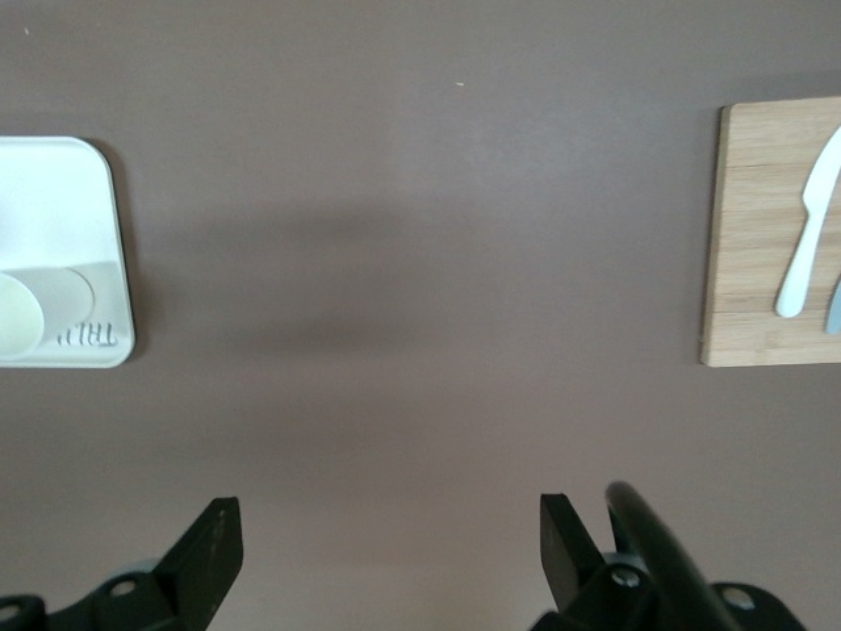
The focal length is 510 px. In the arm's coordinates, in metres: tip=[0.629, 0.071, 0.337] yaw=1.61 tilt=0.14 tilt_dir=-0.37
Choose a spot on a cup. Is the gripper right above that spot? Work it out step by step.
Cup: pixel (45, 301)
Where the gripper would land: (427, 295)
Gap right in the image ≈ -0.329 m
Gap up in the image ≈ 0.010 m
Image right, in the arm's axes = (cos(yaw), sin(yaw)) = (cos(1.61), sin(1.61)) = (-0.039, 0.999)
Image up, in the arm's axes = (-sin(yaw), cos(yaw)) = (-0.999, -0.039)
Move = gap right · image right + gap up · image up = -0.329 · (-0.039, 0.999) + 0.010 · (-0.999, -0.039) = (0.003, -0.329) m
Goal = tip + move = (0.629, 0.071) + (0.003, -0.329) = (0.632, -0.258) m
Distance to move = √(0.003² + (-0.329)²) = 0.329 m
Lined up (within 0.02 m)? 0.329 ≥ 0.02, so no
